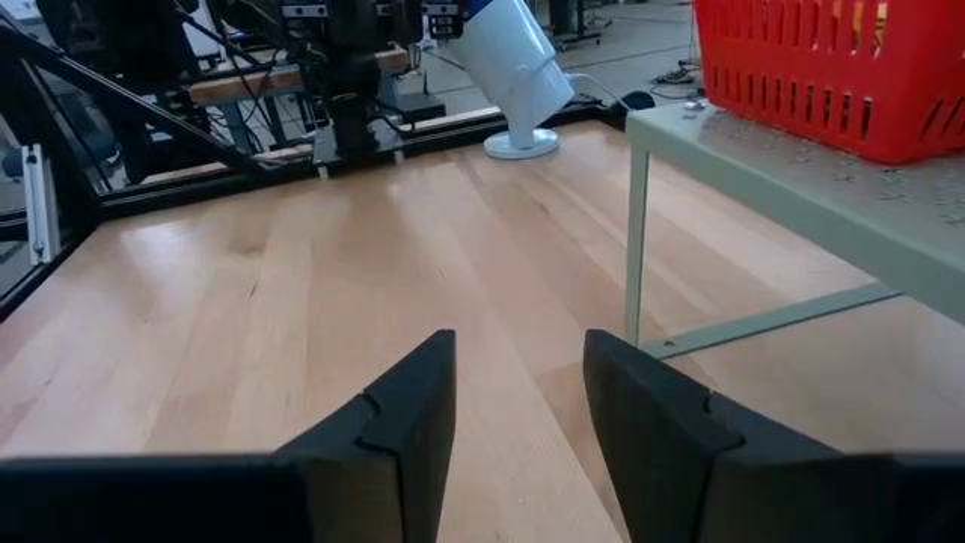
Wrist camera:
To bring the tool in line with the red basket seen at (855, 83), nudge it right.
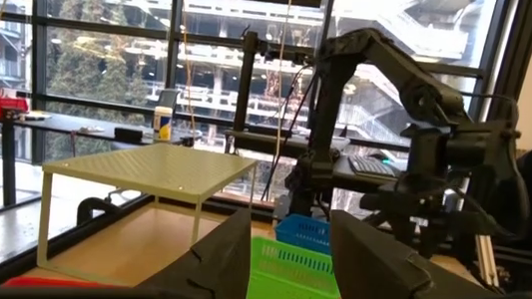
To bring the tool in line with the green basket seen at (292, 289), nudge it right.
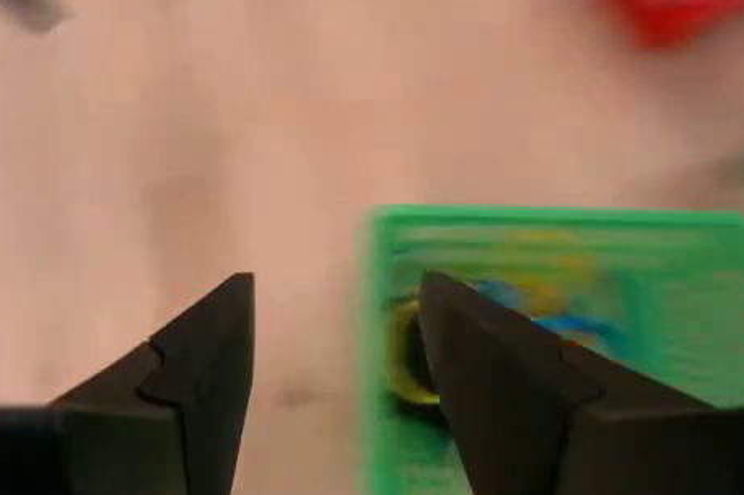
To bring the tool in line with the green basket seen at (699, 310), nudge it right.
